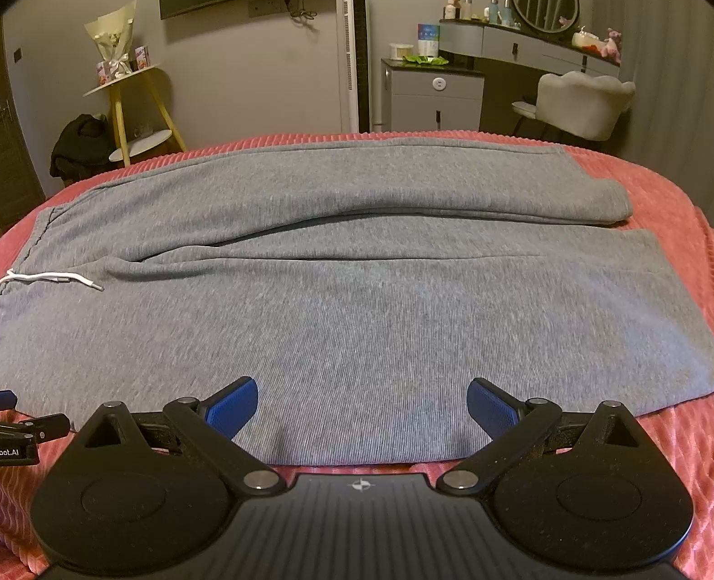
closer one (point (638, 302), the grey cabinet): point (638, 302)
